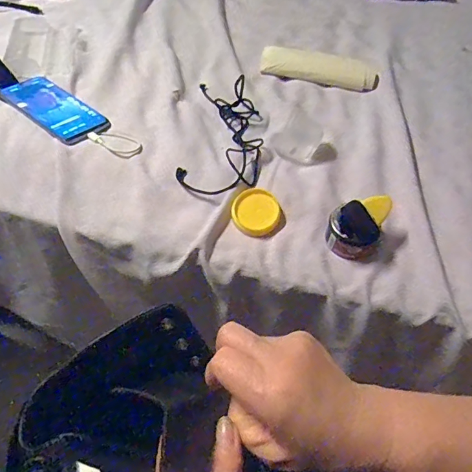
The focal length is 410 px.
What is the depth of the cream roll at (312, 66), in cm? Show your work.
Opposite edges: (261, 57), (379, 79)
Actual span ≈ 19.1 cm
Span in pixels = √((379 − 261)² + (79 − 57)²) = 120 px
Distance from the camera = focal length × actual span / span in pixels = 410 × 19.1 / 120 = 65.3 cm
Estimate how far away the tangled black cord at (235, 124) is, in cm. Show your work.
Opposite edges: (243, 74), (210, 195)
Actual span ≈ 16.6 cm
Span in pixels = √((243 − 210)² + (195 − 74)²) = 125 px
Distance from the camera = focal length × actual span / span in pixels = 410 × 16.6 / 125 = 54.4 cm
